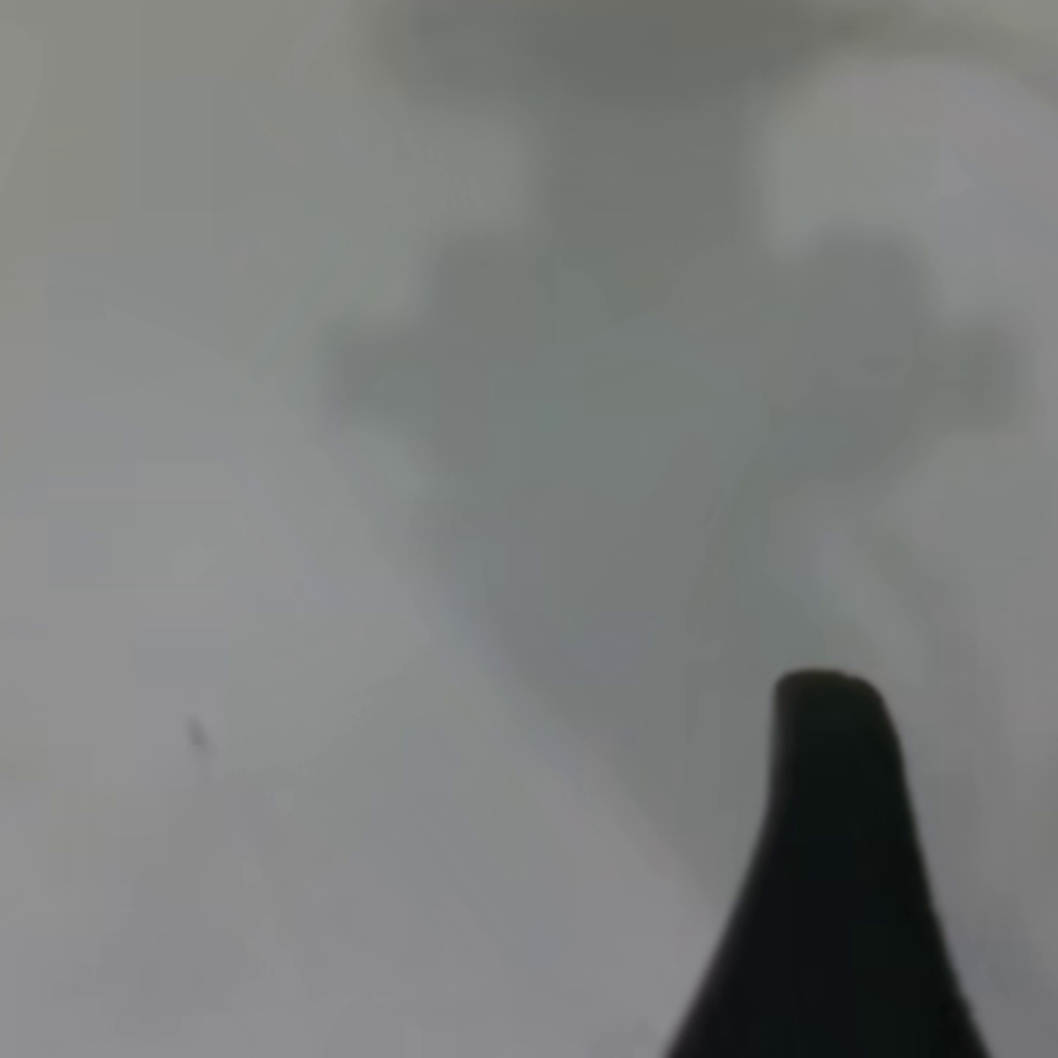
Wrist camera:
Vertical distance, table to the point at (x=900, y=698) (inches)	0.0
